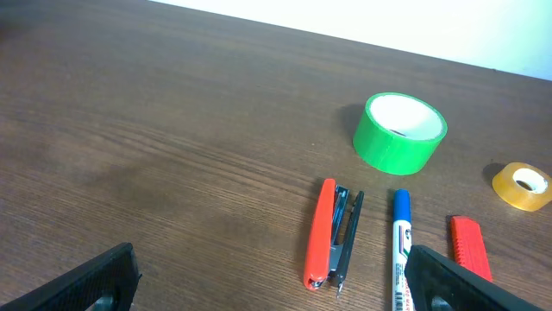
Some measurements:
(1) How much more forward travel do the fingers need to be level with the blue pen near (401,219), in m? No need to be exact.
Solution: About 0.13 m, forward only.
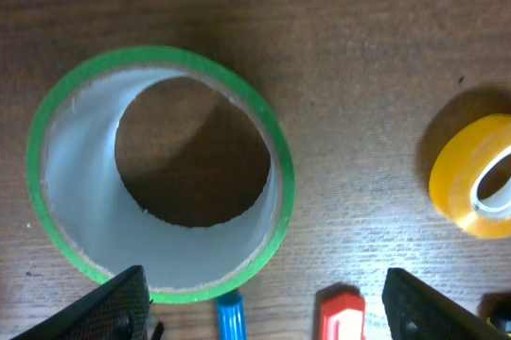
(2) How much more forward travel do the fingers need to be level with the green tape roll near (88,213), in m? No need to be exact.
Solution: About 0.03 m, forward only.
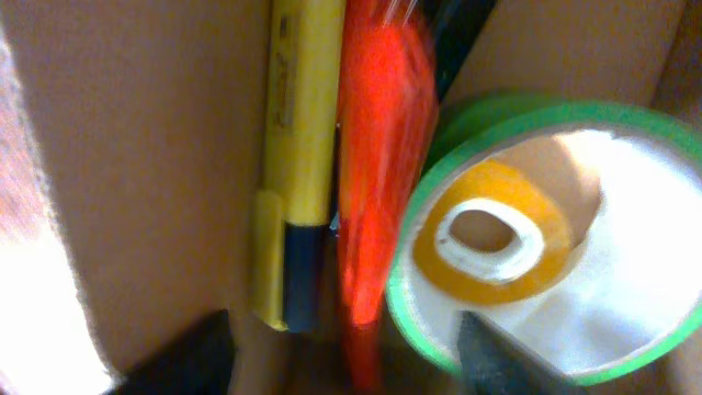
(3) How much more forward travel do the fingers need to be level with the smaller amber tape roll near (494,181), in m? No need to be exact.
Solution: About 0.05 m, forward only.
